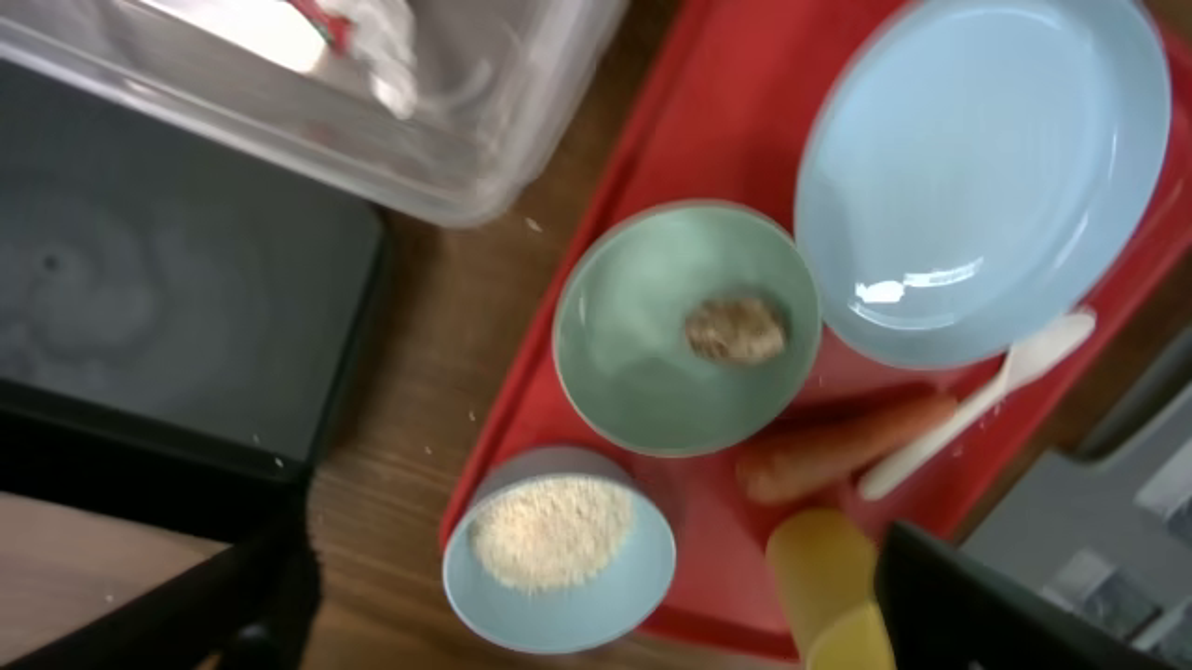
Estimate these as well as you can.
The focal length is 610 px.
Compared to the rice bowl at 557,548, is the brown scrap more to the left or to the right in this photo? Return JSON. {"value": "right"}
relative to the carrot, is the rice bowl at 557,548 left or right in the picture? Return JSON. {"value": "left"}
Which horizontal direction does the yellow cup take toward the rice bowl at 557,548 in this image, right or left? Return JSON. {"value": "left"}
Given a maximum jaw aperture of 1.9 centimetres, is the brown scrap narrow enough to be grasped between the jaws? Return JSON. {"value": false}
